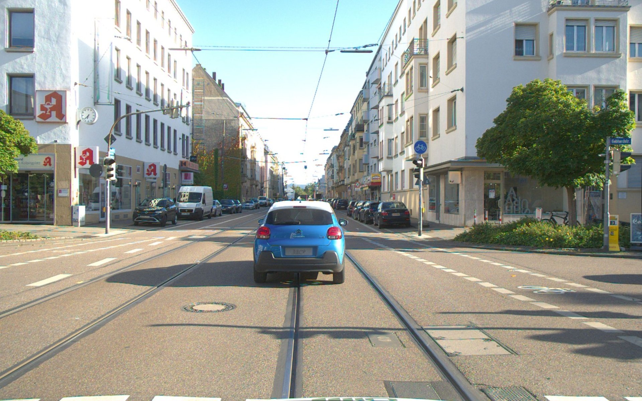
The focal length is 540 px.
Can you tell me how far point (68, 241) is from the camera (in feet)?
66.0

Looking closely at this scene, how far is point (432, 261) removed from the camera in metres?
14.3

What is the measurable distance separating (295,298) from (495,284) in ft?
13.2

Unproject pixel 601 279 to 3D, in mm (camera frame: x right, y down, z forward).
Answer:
(5635, 1604, 11043)

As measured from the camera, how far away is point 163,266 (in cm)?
1254

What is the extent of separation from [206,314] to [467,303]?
153 inches

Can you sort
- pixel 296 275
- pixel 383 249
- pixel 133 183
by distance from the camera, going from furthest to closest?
1. pixel 133 183
2. pixel 383 249
3. pixel 296 275

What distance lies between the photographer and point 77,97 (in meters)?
27.7

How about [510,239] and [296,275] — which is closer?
[296,275]

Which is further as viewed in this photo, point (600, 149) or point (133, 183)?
point (133, 183)

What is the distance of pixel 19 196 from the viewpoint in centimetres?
3052

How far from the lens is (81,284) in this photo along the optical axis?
394 inches

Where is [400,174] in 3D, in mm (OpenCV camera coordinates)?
(6550, -1928, 47609)

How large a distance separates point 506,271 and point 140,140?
32003mm

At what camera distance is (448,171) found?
28209mm

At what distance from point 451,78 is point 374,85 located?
109 ft

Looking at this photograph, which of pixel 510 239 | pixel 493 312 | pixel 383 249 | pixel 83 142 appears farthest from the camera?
pixel 83 142

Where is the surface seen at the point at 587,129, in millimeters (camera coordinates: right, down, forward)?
(8599, -2117, 17737)

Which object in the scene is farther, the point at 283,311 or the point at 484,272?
the point at 484,272

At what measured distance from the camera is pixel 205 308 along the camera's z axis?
7789 millimetres

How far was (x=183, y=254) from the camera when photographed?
15.5m

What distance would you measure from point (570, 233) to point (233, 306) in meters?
13.9

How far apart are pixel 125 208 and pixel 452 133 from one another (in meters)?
22.0
